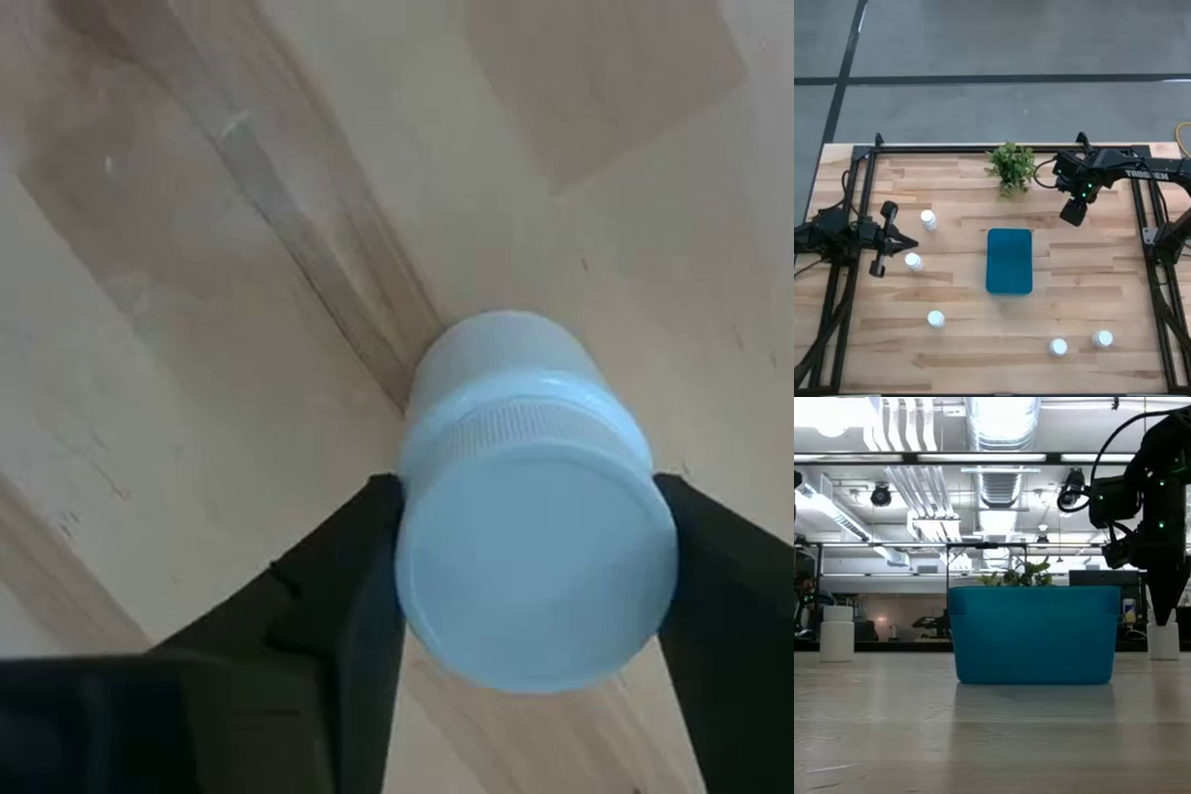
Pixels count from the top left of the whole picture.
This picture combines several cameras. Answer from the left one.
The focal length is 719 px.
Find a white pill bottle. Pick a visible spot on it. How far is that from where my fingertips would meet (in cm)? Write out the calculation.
Where the fingertips would meet: at (542, 512), depth: about 10.9 cm
White pill bottle: at (536, 541), depth: about 9.0 cm
Forward = object depth - fingertip depth = 9.0 - 10.9 = -1.9 cm
Right of the fingertips: about -0.2 cm
Down from the fingertips: about 0.0 cm
Total distance = sqrt(forward^2 + right^2 + down^2) = sqrt((-1.9)^2 + (-0.2)^2 + 0.0^2) = 1.9 cm
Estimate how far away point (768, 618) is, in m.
0.07
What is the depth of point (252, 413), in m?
0.16
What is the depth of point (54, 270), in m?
0.14
